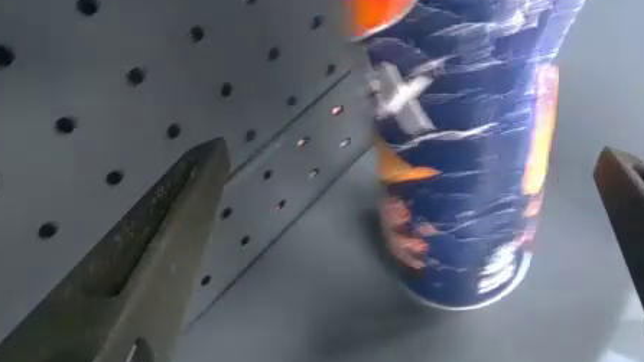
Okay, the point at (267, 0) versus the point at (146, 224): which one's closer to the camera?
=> point at (146, 224)
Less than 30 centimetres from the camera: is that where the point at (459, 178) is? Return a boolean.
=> true
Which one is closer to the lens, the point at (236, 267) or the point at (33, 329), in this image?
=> point at (33, 329)
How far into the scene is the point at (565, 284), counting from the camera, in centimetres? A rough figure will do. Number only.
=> 21
